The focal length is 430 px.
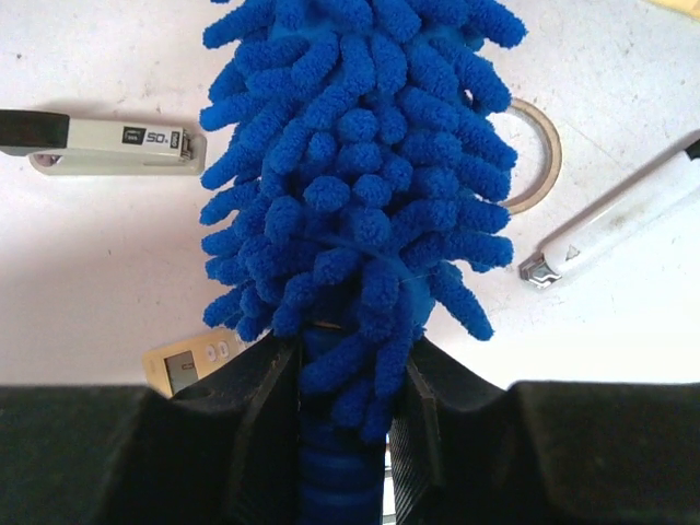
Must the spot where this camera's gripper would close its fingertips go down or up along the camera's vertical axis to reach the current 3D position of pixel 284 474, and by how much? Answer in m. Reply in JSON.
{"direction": "down", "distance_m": 0.024}

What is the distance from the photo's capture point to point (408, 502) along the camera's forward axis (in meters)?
0.086

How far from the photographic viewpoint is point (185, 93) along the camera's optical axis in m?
0.355

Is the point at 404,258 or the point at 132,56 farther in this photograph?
the point at 132,56

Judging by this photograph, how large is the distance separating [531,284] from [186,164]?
0.273 meters

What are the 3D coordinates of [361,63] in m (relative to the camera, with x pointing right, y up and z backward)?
(0.003, 0.048, -0.103)

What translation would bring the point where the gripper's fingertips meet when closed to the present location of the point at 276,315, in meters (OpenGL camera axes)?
(-0.018, 0.004, 0.036)

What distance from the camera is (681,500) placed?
0.030 metres

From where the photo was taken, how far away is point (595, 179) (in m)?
0.308

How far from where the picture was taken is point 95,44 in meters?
0.371

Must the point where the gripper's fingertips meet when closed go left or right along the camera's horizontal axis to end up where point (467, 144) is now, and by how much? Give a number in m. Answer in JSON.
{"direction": "right", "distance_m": 0.032}

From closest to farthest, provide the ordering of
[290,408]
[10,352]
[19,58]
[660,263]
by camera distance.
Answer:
[290,408] → [660,263] → [10,352] → [19,58]

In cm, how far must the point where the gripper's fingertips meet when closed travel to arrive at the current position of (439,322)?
17.5

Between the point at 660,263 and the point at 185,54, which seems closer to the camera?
the point at 660,263

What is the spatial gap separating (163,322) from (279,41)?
0.278 meters

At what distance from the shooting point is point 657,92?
310mm

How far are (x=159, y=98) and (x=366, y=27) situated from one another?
1.016 feet

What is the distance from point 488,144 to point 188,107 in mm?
312

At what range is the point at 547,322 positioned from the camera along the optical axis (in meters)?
0.301

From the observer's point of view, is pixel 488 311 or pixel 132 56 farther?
pixel 132 56

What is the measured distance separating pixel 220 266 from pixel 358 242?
4.4cm

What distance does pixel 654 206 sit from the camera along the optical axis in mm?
288

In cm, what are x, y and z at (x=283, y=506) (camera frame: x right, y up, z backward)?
(-1.3, -4.9, -8.6)

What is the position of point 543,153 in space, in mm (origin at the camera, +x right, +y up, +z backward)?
(141, 79, -311)

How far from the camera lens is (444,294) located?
0.115 meters

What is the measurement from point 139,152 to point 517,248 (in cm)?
28.3

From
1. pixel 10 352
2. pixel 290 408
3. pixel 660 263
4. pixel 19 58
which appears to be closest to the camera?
pixel 290 408
